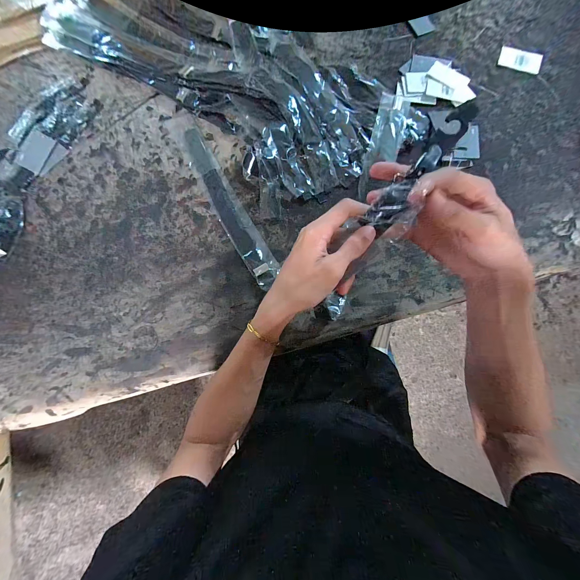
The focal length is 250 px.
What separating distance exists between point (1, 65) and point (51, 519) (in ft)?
5.561

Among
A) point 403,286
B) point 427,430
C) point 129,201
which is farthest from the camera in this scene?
point 427,430

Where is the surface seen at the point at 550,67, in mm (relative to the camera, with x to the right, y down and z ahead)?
(465, -397, 450)

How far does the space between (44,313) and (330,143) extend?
0.587 m

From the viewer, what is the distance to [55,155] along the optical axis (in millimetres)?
489

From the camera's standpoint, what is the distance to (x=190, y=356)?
0.426 metres

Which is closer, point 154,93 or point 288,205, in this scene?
point 288,205

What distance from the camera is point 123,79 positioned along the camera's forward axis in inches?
20.14

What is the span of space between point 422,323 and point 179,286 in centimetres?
105.7

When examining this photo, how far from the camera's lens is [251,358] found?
11.37 inches

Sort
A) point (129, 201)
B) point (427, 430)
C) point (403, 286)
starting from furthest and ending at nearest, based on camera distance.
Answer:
1. point (427, 430)
2. point (129, 201)
3. point (403, 286)

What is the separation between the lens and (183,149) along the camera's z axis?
1.569 feet

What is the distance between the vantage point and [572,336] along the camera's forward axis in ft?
3.701

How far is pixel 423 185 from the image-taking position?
201 millimetres

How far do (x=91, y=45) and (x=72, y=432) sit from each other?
1500 millimetres

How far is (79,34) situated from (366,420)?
2.953 ft

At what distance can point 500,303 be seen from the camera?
257mm

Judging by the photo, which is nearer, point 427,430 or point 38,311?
point 38,311

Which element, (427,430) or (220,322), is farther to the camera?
(427,430)

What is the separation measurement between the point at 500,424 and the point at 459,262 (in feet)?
0.698

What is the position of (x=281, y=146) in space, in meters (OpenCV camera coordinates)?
(-0.015, -0.241, 0.423)

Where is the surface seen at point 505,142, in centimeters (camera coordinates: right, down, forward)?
(37.2, -25.5, 43.5)

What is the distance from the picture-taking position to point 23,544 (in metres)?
1.114
